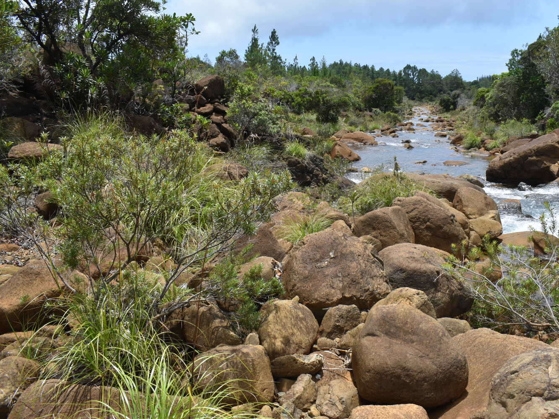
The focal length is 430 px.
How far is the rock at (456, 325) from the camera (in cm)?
447.3
